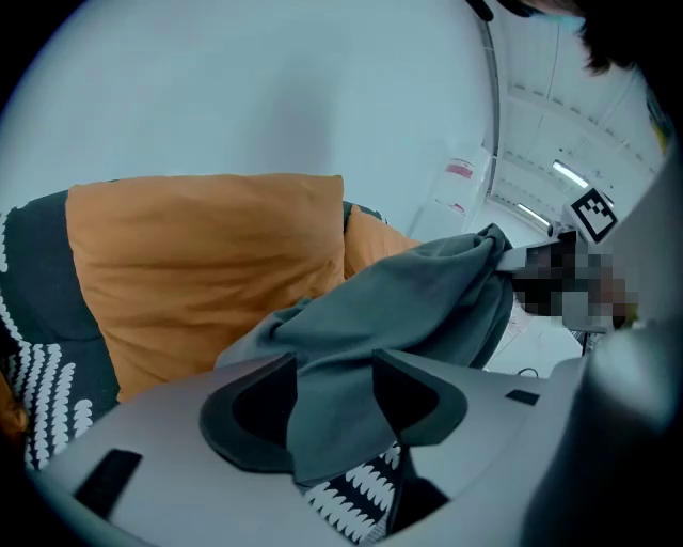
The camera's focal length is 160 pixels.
> Please tell me the depth of the point at (199, 196) as seen from the camera.
0.153 m
> For the log: distance between the point at (199, 196) and the point at (425, 186)?
1.101 m
> Depth estimate for the point at (253, 254), please.
0.208 m
> I'd like the distance from the camera to the point at (227, 311).
0.194 m
> Between the point at (213, 323) and the point at (310, 140), which is at greater depth?
The point at (310, 140)
> Which one is less deep in the scene, the point at (360, 228) or the point at (425, 186)?
The point at (360, 228)
